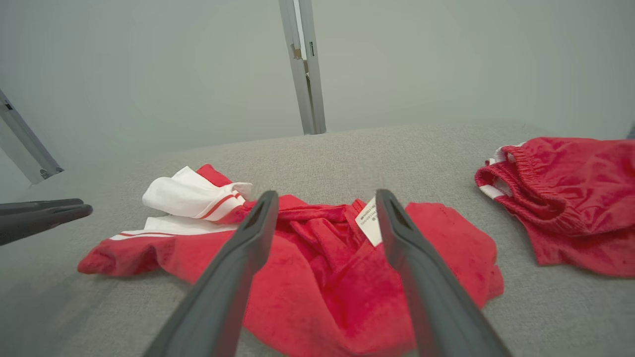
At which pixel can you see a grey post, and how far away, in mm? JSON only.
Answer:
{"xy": [305, 64], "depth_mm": 683}

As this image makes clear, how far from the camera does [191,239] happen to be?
0.683 ft

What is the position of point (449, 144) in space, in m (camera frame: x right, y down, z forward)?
(0.208, -0.054, 0.382)

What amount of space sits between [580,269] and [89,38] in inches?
42.87

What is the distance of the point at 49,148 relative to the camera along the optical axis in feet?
2.836

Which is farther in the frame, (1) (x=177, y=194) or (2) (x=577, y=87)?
(2) (x=577, y=87)

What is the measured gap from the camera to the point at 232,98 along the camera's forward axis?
0.742m

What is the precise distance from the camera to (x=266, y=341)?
0.156 m

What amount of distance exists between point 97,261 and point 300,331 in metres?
0.226

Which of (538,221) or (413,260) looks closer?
(413,260)

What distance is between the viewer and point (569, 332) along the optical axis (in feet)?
0.532

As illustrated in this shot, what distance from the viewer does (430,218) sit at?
0.605ft

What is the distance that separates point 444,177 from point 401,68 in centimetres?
47.5

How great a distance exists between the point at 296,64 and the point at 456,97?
47.1 centimetres

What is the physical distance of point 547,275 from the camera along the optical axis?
19.3 centimetres

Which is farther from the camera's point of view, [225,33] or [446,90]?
[446,90]

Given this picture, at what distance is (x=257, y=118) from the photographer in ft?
2.541

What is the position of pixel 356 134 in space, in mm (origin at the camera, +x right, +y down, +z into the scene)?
(74, -82, 460)
